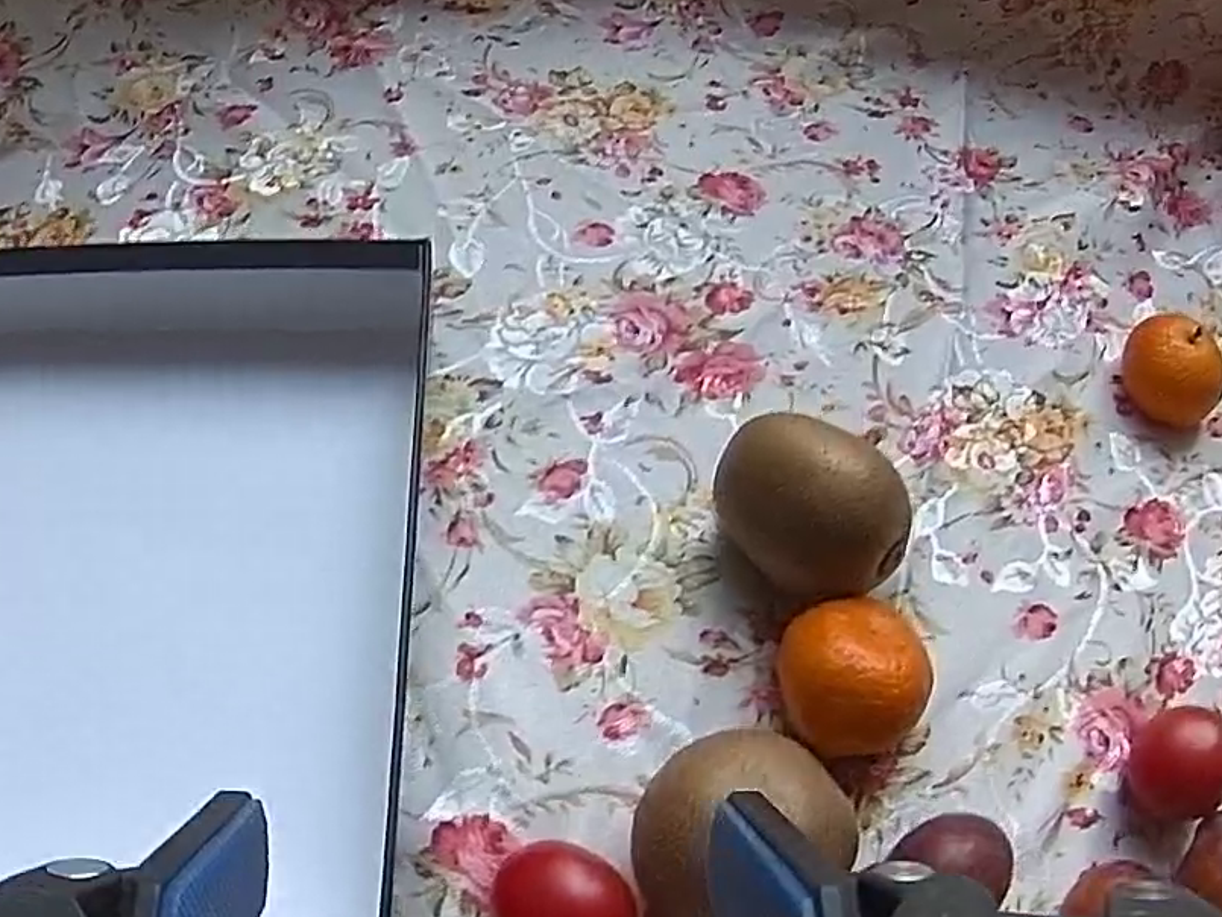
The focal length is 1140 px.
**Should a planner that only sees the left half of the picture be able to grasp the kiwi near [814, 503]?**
No

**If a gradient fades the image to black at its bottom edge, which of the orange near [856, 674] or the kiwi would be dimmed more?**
The orange

